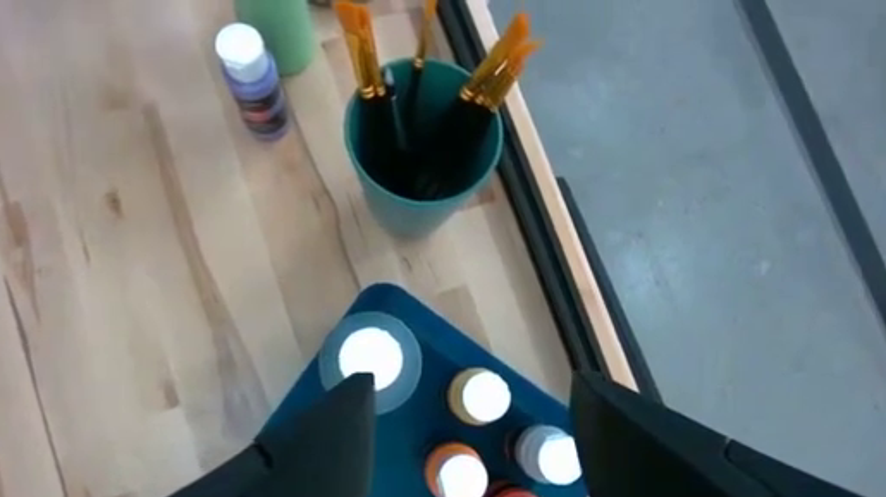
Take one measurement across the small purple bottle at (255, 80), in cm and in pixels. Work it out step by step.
Actual size ≈ 3.1 cm
Edge pixels: (230, 91), (276, 72)
Apparent size = √((276 - 230)² + (91 - 72)²) = 50 px
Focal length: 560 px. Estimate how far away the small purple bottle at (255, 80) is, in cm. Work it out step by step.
Distance = focal length × actual size / apparent size = 560 × 3.1 / 50 = 34.7 cm
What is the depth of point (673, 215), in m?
1.372
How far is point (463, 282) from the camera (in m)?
0.421
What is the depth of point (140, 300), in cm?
39.4
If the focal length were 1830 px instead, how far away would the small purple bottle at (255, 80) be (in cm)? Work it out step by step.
Distance = focal length × actual size / apparent size = 1830 × 3.1 / 50 = 113.5 cm
